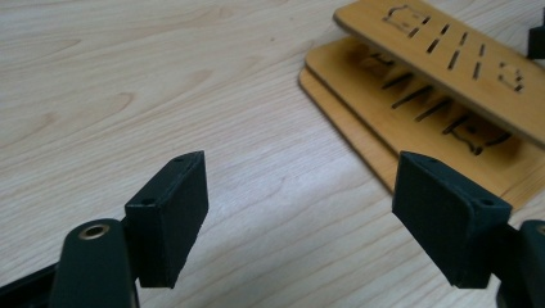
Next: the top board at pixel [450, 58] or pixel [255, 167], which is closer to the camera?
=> pixel [255, 167]
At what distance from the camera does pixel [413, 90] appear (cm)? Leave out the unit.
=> 18.4
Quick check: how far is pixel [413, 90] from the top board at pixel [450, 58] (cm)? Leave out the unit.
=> 2.7
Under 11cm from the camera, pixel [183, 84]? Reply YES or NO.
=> NO
